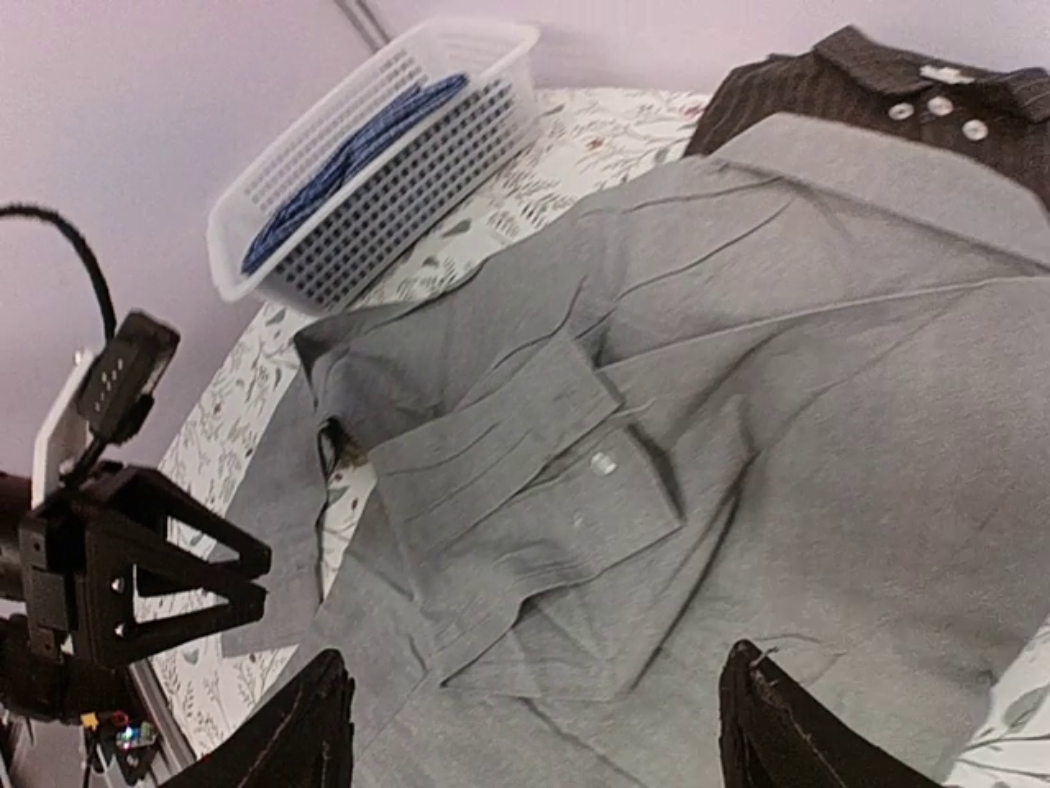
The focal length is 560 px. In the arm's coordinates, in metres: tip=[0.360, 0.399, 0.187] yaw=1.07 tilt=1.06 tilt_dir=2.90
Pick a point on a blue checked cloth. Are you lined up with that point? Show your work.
Blue checked cloth: pixel (417, 102)
Where the gripper would land, going straight down: (693, 685)
Gap right in the image ~ -0.109 m
Gap up in the image ~ 0.375 m
Image right, in the arm's axes = (cos(yaw), sin(yaw)) = (cos(1.07), sin(1.07)) = (0.480, 0.877)
Image up, in the arm's axes = (-sin(yaw), cos(yaw)) = (-0.877, 0.480)
Move = gap right * image right + gap up * image up = -0.109 * (0.480, 0.877) + 0.375 * (-0.877, 0.480) = (-0.381, 0.084) m
Goal = tip + move = (0.360, 0.399) + (-0.381, 0.084) = (-0.021, 0.483) m
Length of the move = sqrt((-0.381)**2 + 0.084**2) = 0.390 m
Lined up (within 0.02 m)? 0.390 >= 0.02, so no
